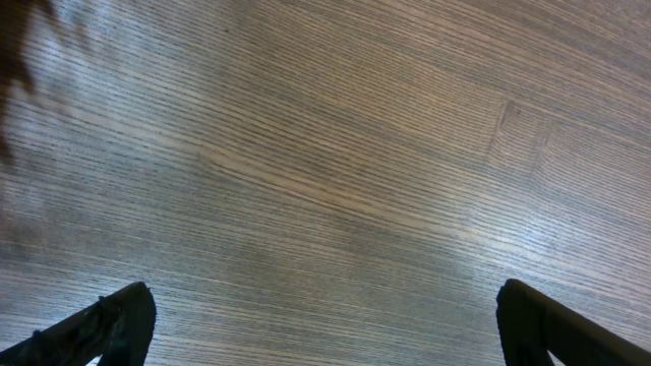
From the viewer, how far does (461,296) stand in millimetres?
213

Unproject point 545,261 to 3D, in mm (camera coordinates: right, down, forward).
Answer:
(150, 53, 223)

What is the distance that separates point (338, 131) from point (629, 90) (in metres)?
0.210

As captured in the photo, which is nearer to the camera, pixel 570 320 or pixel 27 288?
pixel 570 320

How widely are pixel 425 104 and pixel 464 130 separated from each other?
0.031 m

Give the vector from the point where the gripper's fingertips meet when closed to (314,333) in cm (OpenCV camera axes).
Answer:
(-0.6, 5.5, 10.0)

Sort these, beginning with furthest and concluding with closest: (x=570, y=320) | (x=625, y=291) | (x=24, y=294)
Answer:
(x=625, y=291) > (x=24, y=294) > (x=570, y=320)

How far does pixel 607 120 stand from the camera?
8.89 inches

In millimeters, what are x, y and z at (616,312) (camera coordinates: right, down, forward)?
(211, 94, 238)

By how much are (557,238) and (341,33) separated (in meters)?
0.198

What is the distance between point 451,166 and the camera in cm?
20.5

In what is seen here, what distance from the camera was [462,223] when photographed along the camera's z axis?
20.9 cm

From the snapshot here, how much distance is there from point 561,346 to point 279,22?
18.2 centimetres

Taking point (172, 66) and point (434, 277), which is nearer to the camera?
point (172, 66)

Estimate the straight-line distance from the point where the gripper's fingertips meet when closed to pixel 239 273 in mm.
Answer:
103

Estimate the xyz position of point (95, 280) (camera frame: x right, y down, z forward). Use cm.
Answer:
(-12.1, 5.0, 17.1)

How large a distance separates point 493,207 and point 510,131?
0.050m

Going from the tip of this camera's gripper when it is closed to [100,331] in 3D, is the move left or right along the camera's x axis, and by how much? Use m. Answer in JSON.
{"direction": "left", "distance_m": 0.049}

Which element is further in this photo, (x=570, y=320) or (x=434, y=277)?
(x=434, y=277)

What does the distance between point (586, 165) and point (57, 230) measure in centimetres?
32.3

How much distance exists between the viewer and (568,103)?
21.9cm

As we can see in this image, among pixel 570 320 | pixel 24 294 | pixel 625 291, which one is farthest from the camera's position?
pixel 625 291

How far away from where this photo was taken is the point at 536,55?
0.212 m

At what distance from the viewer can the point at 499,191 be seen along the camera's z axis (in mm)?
213

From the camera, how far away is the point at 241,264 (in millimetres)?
184

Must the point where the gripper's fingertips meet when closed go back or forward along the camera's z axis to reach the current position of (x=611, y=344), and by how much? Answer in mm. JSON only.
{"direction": "back", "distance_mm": 31}

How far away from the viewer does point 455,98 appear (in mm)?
203
